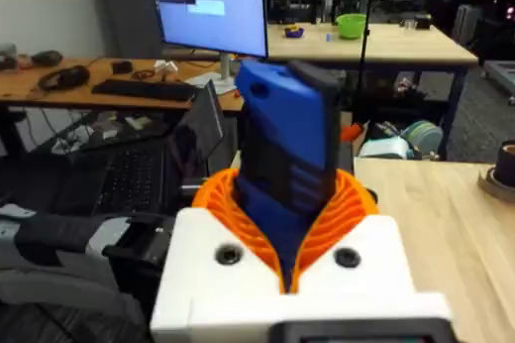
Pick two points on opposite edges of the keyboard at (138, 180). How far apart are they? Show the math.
True span ≈ 12.9 cm
Edges: (104, 180), (161, 180)
Apparent span = 161 - 104 = 57 px
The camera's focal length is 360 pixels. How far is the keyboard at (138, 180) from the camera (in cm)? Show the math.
Depth = focal length × true span / apparent span = 360 × 12.9 / 57 = 81.5 cm
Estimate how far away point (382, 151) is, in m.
1.009
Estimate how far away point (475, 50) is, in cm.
472.4
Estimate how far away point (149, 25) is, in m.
2.808
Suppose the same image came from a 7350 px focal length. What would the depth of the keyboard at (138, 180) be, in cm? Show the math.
Depth = focal length × true span / apparent span = 7350 × 12.9 / 57 = 1663.4 cm
